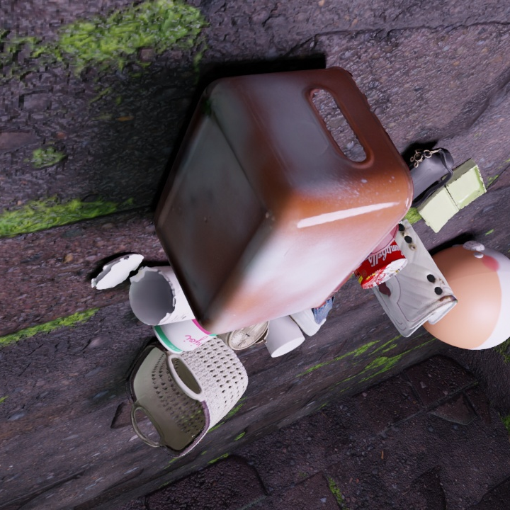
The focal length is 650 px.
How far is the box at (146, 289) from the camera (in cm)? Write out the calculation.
Opposite edges: (111, 260), (193, 318)
Actual size ≈ 13.2 cm
Apparent size = √((193 − 111)² + (318 − 260)²) = 100 px
Depth = focal length × actual size ÷ apparent size = 650 × 13.2 ÷ 100 = 85.8 cm
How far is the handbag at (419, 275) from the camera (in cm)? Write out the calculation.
Opposite edges: (399, 223), (452, 307)
Actual size ≈ 18.7 cm
Apparent size = √((452 − 399)² + (307 − 223)²) = 99 px
Depth = focal length × actual size ÷ apparent size = 650 × 18.7 ÷ 99 = 122.8 cm
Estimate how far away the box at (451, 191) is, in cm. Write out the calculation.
Opposite edges: (421, 217), (479, 168)
Actual size ≈ 14.3 cm
Apparent size = √((479 − 421)² + (217 − 168)²) = 76 px
Depth = focal length × actual size ÷ apparent size = 650 × 14.3 ÷ 76 = 122.3 cm
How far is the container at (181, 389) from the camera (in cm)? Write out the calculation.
Opposite edges: (129, 385), (247, 385)
Actual size ≈ 21.4 cm
Apparent size = 247 − 129 = 118 px
Depth = focal length × actual size ÷ apparent size = 650 × 21.4 ÷ 118 = 117.9 cm
